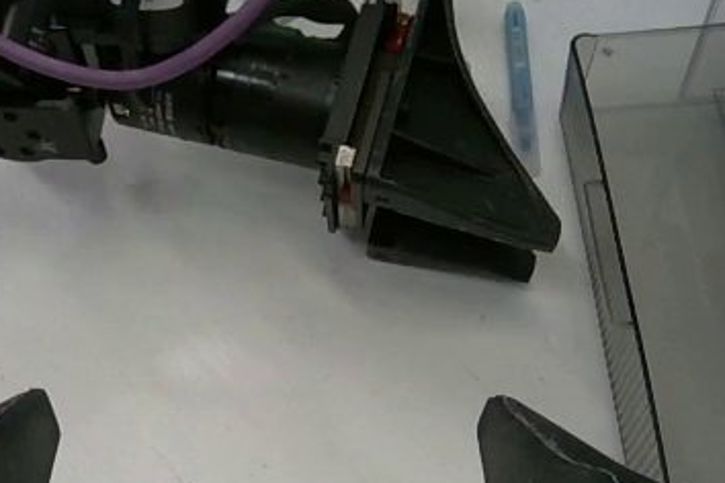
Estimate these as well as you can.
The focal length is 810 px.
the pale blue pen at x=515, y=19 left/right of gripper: Right
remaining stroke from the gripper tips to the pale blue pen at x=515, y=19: 13.6 in
